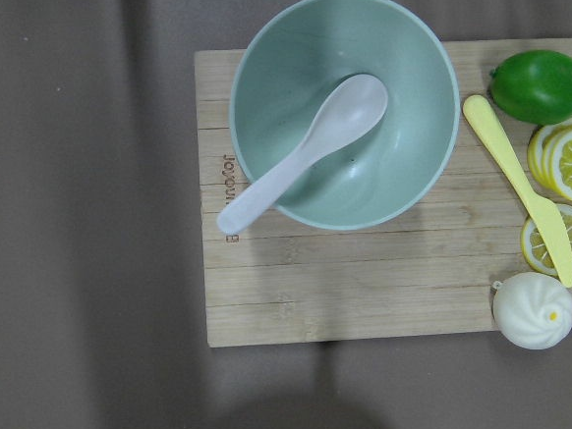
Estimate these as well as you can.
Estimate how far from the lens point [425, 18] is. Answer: approx. 15.1 inches
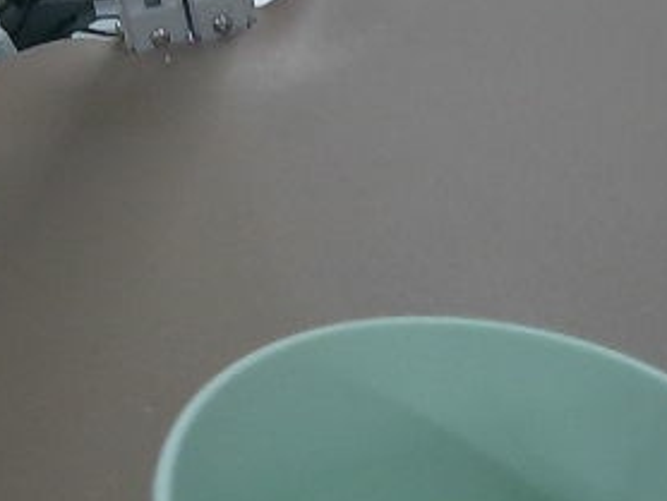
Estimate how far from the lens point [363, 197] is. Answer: approx. 18.6 inches
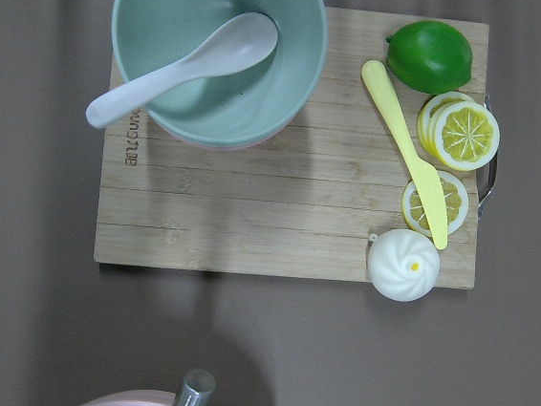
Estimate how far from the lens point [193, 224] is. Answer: approx. 14.8 inches
